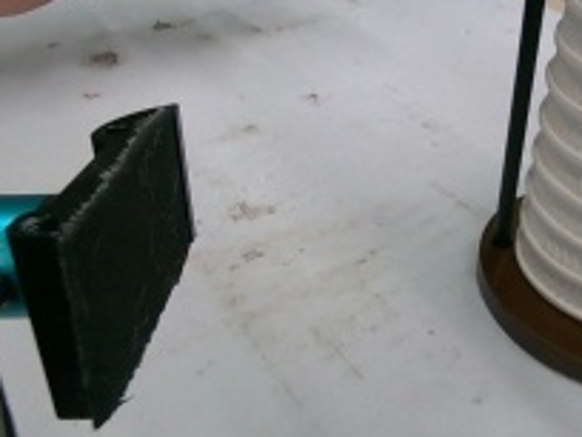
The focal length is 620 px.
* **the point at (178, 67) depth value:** 42.4 centimeters
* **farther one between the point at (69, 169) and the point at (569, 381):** the point at (69, 169)
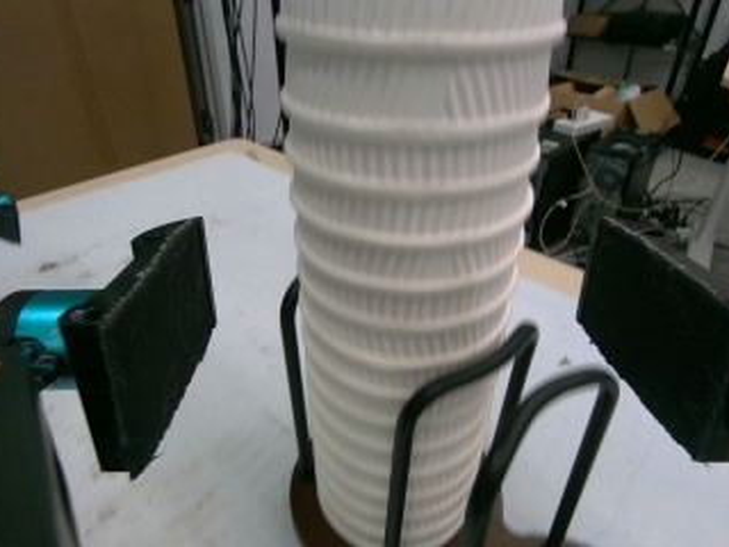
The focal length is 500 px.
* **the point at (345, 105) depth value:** 11.9 centimeters
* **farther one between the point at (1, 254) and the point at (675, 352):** the point at (1, 254)
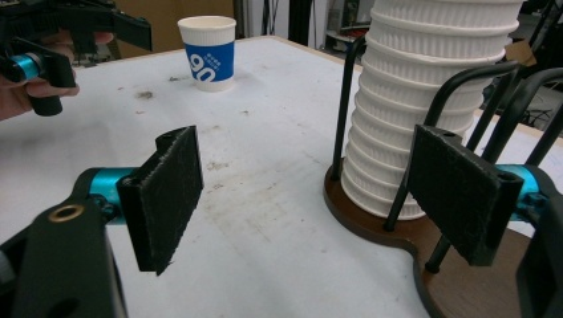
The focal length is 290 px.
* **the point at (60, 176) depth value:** 26.7 centimeters
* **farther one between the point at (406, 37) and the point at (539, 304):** the point at (406, 37)
